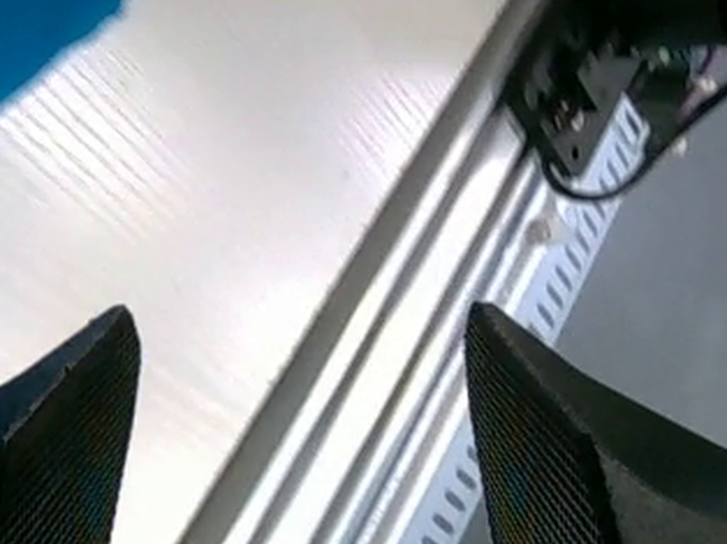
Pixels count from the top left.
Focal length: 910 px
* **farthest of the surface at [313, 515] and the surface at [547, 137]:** The surface at [547, 137].
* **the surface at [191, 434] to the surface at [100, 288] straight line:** 2.5 inches.
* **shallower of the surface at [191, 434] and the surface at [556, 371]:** The surface at [556, 371].
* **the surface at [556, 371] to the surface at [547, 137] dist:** 12.5 inches.
